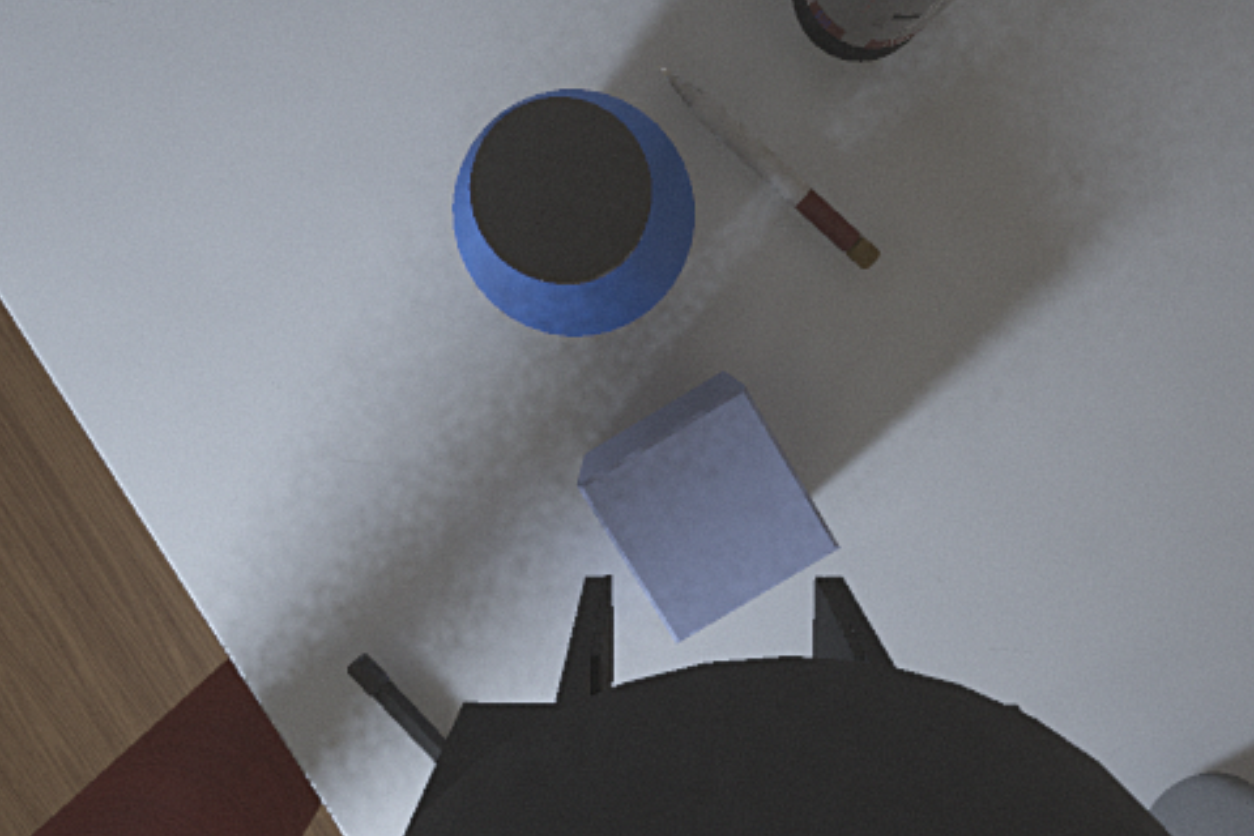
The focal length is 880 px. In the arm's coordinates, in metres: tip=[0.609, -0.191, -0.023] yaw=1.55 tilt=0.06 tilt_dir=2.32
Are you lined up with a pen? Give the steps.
Pen: pixel (774, 173)
Where the gripper would land: (686, 532)
Offset right in the image ~ 0.029 m
Offset up in the image ~ 0.100 m
Image right, in the arm's axes = (cos(yaw), sin(yaw)) = (cos(1.55), sin(1.55)) = (0.021, 1.000)
Image up, in the arm's axes = (-sin(yaw), cos(yaw)) = (-1.000, 0.021)
Move = offset right * image right + offset up * image up = 0.029 * (0.021, 1.000) + 0.100 * (-1.000, 0.021) = (-0.099, 0.031) m
Goal = tip + move = (0.609, -0.191) + (-0.099, 0.031) = (0.510, -0.160) m
Distance to move = sqrt((-0.099)**2 + 0.031**2) = 0.104 m
Lined up (within 0.02 m)? 0.104 >= 0.02, so no
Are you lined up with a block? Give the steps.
Block: pixel (704, 505)
Where the gripper would land: (686, 532)
Offset right in the image ~ 0.005 m
Offset up in the image ~ 0.007 m
Image right, in the arm's axes = (cos(yaw), sin(yaw)) = (cos(1.55), sin(1.55)) = (0.021, 1.000)
Image up, in the arm's axes = (-sin(yaw), cos(yaw)) = (-1.000, 0.021)
Move = offset right * image right + offset up * image up = 0.005 * (0.021, 1.000) + 0.007 * (-1.000, 0.021) = (-0.007, 0.005) m
Goal = tip + move = (0.609, -0.191) + (-0.007, 0.005) = (0.602, -0.186) m
Distance to move = sqrt((-0.007)**2 + 0.005**2) = 0.009 m
Lined up (within 0.02 m)? 0.009 < 0.02, so yes
